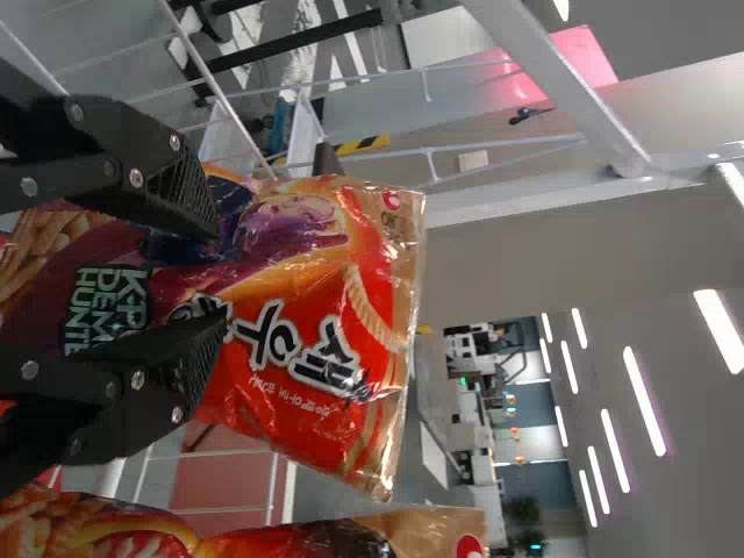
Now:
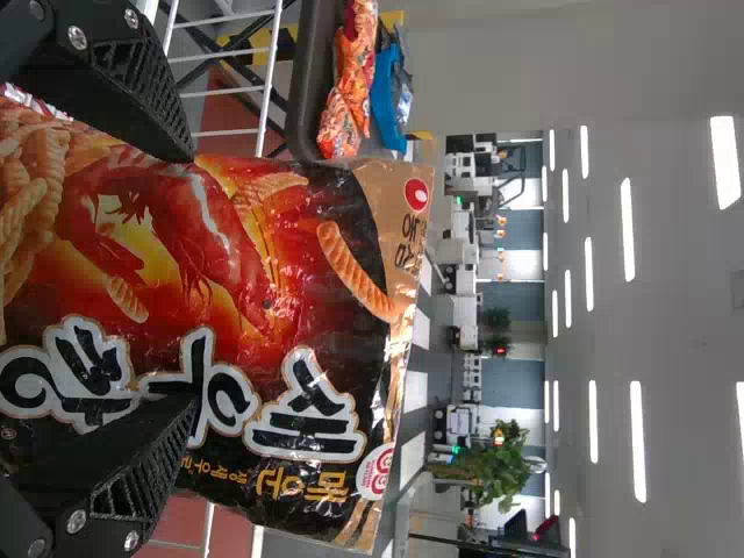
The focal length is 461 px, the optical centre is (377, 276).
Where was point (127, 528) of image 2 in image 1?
on the gripper
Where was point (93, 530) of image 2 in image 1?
on the gripper
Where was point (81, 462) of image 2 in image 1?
on the gripper
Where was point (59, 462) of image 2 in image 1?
on the gripper
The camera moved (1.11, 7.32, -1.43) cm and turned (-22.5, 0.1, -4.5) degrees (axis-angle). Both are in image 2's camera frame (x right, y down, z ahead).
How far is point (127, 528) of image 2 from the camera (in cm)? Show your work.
Same point in image 1: it moves with the camera, so can't triangulate
Depth by eye ≈ 10.9 cm
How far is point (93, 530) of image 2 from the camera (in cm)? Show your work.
Same point in image 1: it moves with the camera, so can't triangulate
Depth by eye ≈ 9.8 cm
